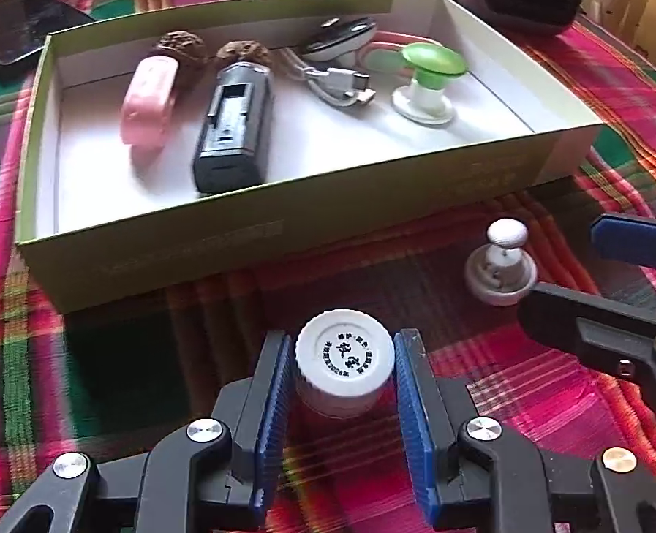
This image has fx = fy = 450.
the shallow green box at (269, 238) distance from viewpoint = 14.2cm.
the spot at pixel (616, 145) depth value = 23.3cm.
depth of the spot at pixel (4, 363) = 11.8cm.
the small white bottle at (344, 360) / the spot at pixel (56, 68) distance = 20.2cm.
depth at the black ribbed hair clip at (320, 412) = Black ribbed hair clip not found.
